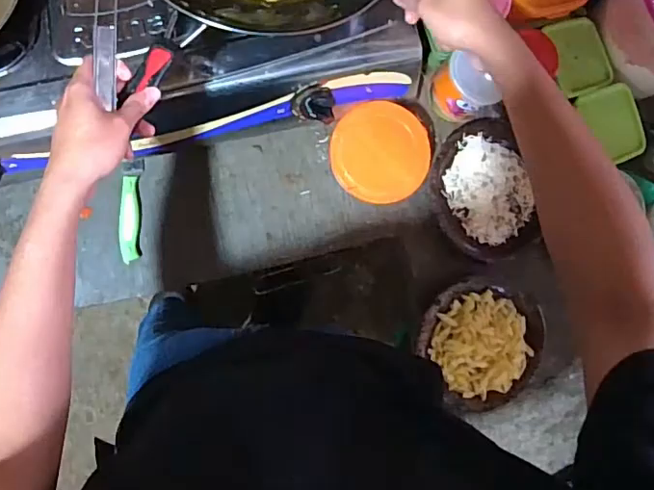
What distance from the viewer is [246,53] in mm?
650

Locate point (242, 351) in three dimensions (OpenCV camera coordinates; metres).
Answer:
(-0.085, 0.112, 0.605)

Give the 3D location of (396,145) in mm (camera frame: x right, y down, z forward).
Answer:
(85, -119, 711)

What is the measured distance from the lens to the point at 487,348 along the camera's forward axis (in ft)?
2.54

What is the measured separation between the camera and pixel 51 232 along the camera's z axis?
407mm

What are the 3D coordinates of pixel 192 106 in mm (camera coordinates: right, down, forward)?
(-158, -163, 671)

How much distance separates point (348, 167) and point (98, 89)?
0.33 m

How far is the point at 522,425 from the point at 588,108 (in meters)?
0.46

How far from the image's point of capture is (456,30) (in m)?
0.45

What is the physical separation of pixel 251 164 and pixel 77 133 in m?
0.35

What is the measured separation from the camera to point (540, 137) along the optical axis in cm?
42.4

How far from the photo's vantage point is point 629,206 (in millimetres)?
381

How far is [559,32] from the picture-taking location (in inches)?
30.47

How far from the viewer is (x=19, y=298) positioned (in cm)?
38.3

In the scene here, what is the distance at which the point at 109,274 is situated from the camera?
0.72 metres
